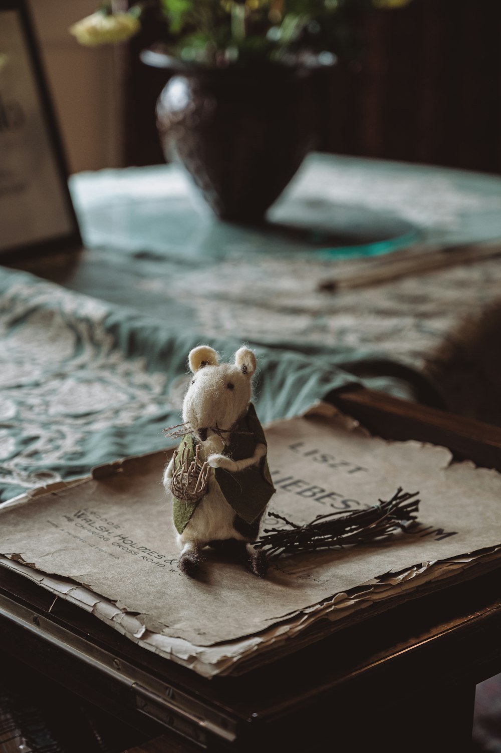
(1) how far away is the twig bundle at (340, 527) from the camera in this shot
Use mm.
Solution: roughly 806 mm
(2) What's the difference between how far the dark brown vase at (237, 133) is and how far the felted mouse figurine at (219, 462) is from the camera? Use mm.
Solution: roughly 743 mm
(3) What's the camera depth reading for the green felt cape? Use mm.
Solution: roughly 770 mm
(4) If you measured from the camera, how much farther would the surface at (232, 33) be than the surface at (364, 417)? Use mm.
Solution: roughly 518 mm
(5) Which one is closer up, the surface at (103, 330) or the surface at (329, 27)?
Solution: the surface at (103, 330)
(6) How much distance separates the camera from the yellow flower at (104, 28)? Use mm.
Solution: roughly 1457 mm
